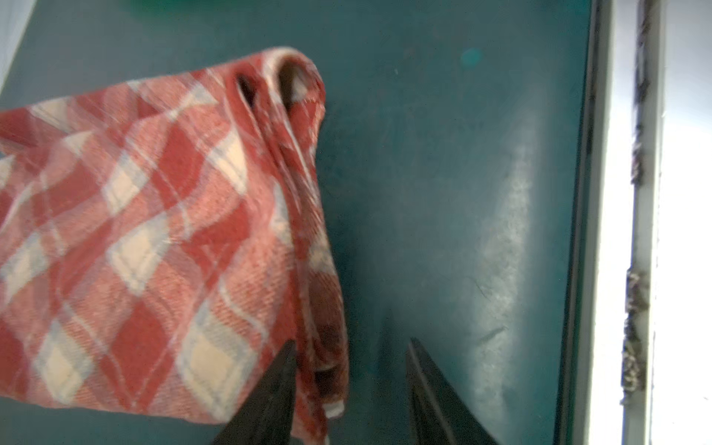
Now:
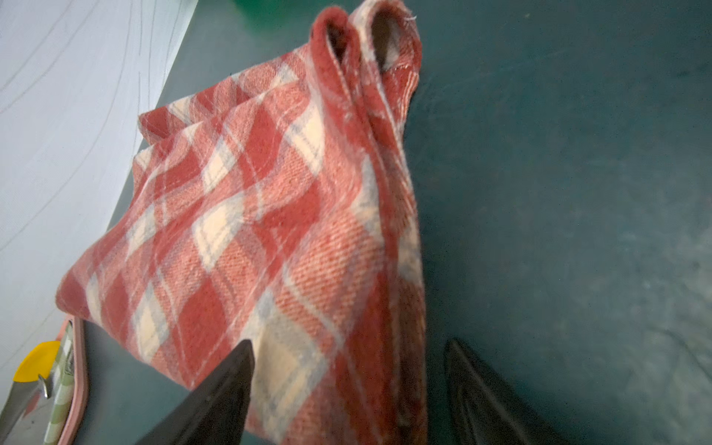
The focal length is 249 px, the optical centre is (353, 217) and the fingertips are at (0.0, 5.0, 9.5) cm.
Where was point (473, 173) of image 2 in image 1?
[368, 187]
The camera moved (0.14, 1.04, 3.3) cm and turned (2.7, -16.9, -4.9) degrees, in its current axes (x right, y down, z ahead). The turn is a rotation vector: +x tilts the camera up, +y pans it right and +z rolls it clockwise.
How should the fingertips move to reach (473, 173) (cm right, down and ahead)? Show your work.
In image 1: (368, 187)
Lens distortion: small
Without the rotation = (368, 187) rotated by (-2.7, 16.9, 4.9) degrees = (447, 202)
Parallax in y = 202 - 173 = 29 px
Pixels from centre = 202 - 217 = -15 px
Depth = (focal length * move down - pixels from centre * move ahead) / parallax = (249 * 1.04 - (-15) * 3.3) / 29 = (258.96 - (-49.5)) / 29 = 308.46 / 29 = 10.6 cm
Right of the camera = (x - centre x) * depth / focal length = (473 - 353) * 10.6 / 249 = 5.1 cm
Down from the camera = (y - centre y) * depth / focal length = (173 - 217) * 10.6 / 249 = -1.9 cm
From the fingertips = (right, down, depth) - fingertips = (5.1, -1.9, 10.6) - (0.0, 5.0, 9.5) = (5.1, -6.9, 1.1) cm
If I closed now, would that point be between the fingertips? no
